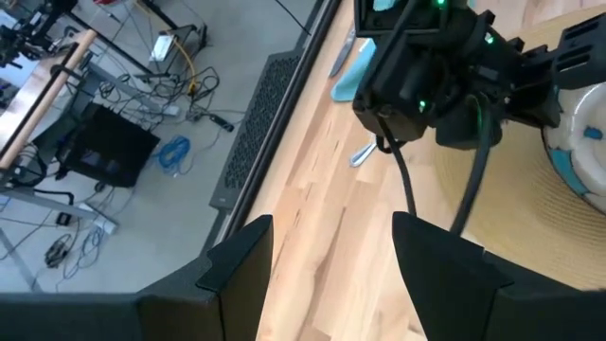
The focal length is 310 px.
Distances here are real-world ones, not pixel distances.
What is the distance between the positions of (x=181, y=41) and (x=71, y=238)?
1.925 metres

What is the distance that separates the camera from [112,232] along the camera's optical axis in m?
2.248

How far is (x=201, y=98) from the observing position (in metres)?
2.368

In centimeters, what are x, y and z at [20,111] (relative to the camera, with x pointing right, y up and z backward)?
(-176.1, 38.6, -187.5)

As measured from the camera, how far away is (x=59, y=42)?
6.736 feet

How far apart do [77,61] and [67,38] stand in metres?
0.332

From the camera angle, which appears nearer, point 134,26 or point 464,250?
point 464,250

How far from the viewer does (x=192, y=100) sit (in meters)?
2.416

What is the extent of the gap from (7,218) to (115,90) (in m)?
2.187

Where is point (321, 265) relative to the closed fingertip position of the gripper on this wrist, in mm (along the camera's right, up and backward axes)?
(14, -117, -345)

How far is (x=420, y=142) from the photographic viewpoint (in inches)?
17.93

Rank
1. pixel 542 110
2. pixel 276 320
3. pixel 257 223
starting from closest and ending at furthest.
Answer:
pixel 257 223 → pixel 542 110 → pixel 276 320

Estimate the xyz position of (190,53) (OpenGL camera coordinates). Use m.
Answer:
(-1.023, 1.073, -2.722)

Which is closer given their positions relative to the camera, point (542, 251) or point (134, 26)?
point (542, 251)

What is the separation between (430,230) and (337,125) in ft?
1.555

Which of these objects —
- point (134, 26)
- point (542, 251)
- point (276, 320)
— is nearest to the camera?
point (542, 251)

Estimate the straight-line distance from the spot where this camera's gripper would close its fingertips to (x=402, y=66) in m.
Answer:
0.170

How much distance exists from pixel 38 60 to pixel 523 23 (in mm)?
2748

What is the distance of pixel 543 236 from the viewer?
333 millimetres

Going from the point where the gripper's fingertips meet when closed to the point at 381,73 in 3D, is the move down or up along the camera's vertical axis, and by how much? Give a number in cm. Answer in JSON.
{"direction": "up", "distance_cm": 9.3}

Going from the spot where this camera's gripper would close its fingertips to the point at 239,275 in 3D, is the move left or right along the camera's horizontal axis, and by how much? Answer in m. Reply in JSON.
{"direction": "left", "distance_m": 0.025}

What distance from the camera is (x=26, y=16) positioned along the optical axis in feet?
6.652

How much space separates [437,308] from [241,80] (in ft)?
7.536

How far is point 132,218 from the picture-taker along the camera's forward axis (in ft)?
7.219

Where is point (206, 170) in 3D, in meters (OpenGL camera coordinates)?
(-0.639, 0.024, -1.987)

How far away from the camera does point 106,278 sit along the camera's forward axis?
2.065m

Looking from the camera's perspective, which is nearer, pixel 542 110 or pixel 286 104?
pixel 542 110
